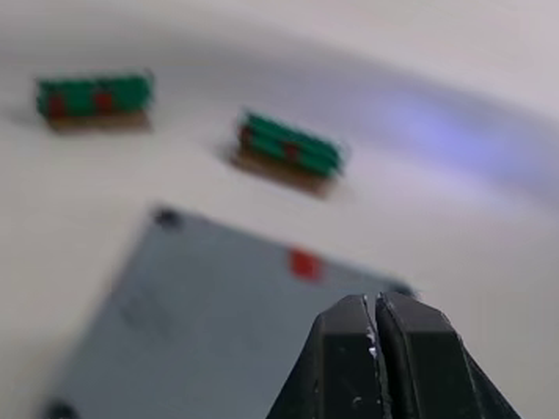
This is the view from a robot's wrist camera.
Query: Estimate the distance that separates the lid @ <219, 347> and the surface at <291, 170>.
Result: ~13.2 cm
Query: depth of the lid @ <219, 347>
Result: ~13.2 cm
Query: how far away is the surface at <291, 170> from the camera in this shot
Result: ~25.5 cm
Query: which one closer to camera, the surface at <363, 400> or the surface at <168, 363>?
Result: the surface at <363, 400>
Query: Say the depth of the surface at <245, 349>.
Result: ~13.3 cm
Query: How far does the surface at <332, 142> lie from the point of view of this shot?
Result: ~27.8 cm
